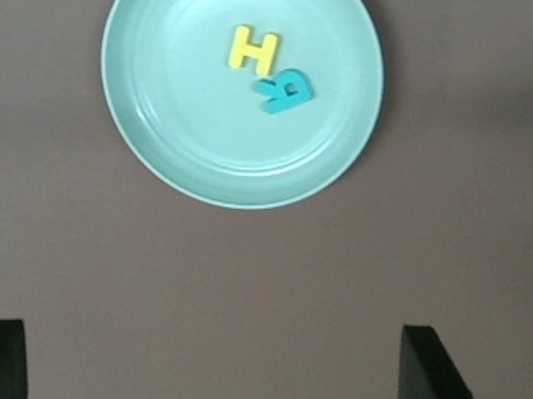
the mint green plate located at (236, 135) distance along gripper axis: 31.6 cm
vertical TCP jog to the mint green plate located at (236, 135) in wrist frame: up 2.1 cm
